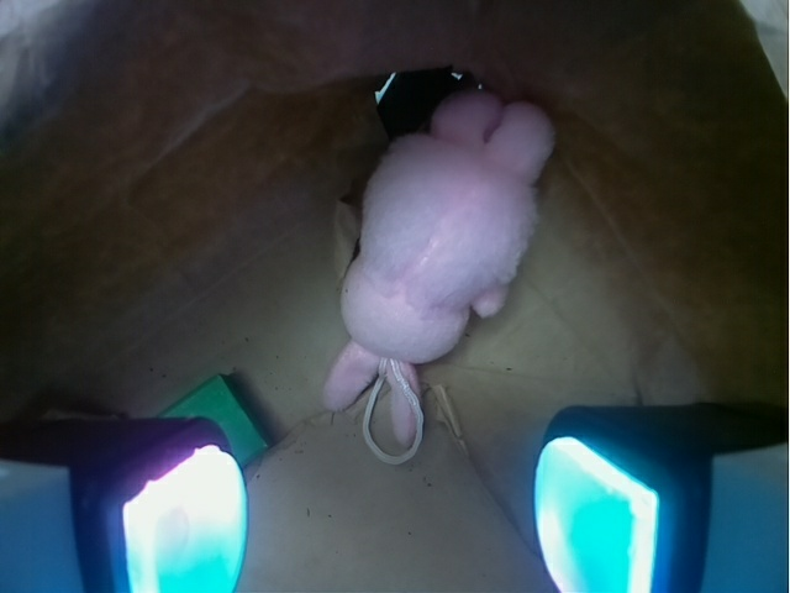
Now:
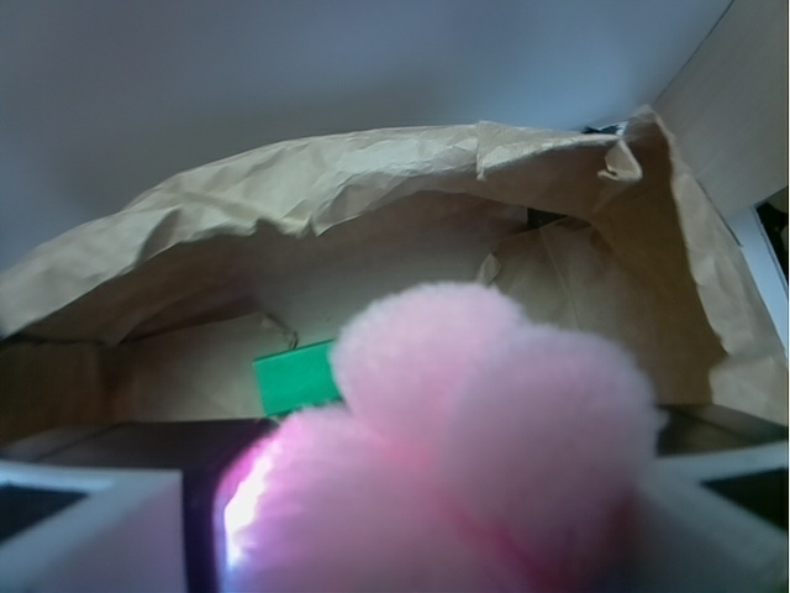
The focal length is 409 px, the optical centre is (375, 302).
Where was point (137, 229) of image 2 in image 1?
out of view
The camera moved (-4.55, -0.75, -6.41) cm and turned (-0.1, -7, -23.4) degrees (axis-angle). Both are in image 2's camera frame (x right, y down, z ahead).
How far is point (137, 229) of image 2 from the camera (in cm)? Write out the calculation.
Match in image 1: out of view, so can't triangulate
Depth ≈ 10.3 cm
